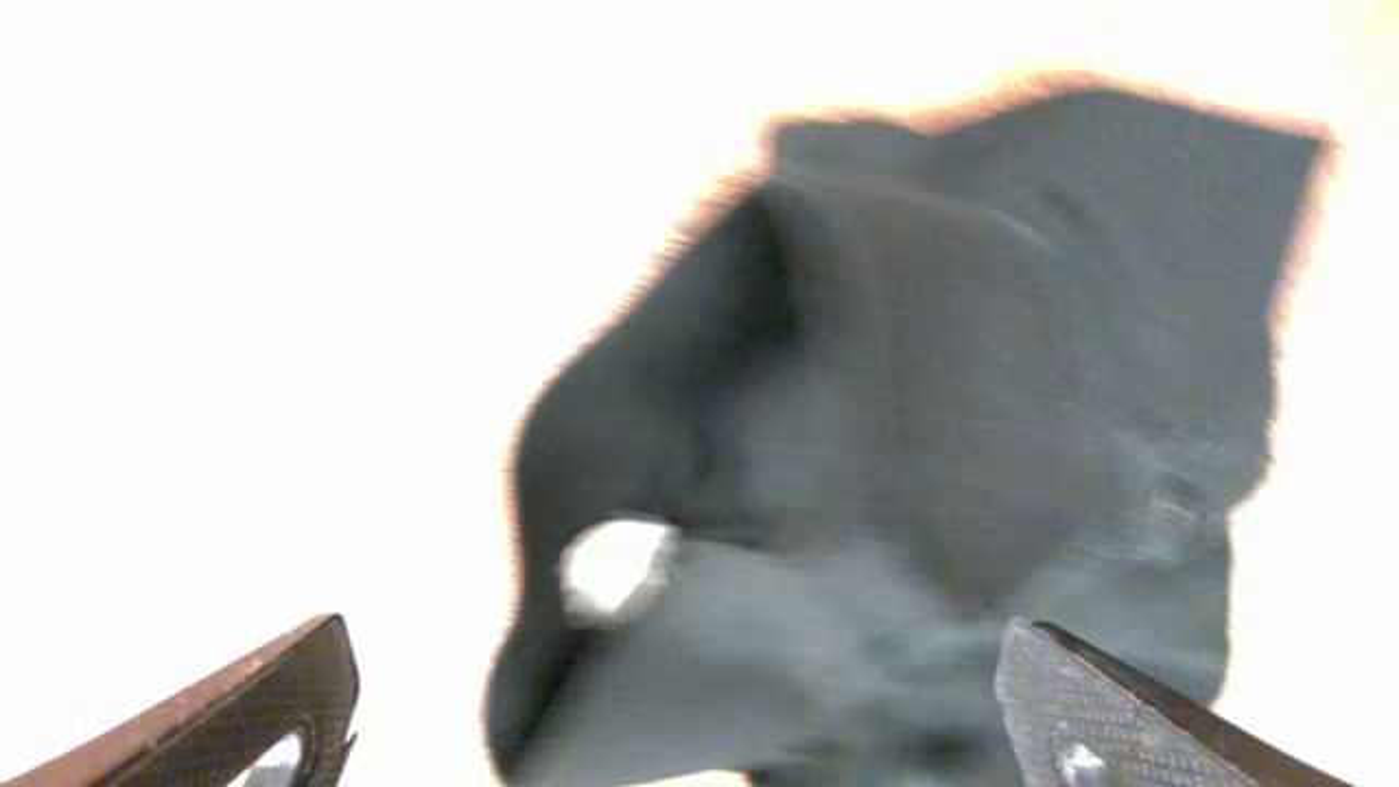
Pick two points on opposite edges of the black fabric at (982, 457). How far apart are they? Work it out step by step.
True size ≈ 21.7 cm
Edges: (537, 404), (1247, 489)
Size in pixels = √((1247 − 537)² + (489 − 404)²) = 715 px
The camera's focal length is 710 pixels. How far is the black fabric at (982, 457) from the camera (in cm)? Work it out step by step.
Distance = focal length × true size / size in pixels = 710 × 21.7 / 715 = 21.5 cm
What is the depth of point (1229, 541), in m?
0.20
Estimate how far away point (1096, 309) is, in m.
0.21
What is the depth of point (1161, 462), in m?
0.21
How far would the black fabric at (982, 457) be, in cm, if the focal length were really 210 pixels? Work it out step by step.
Distance = focal length × true size / size in pixels = 210 × 21.7 / 715 = 6.4 cm
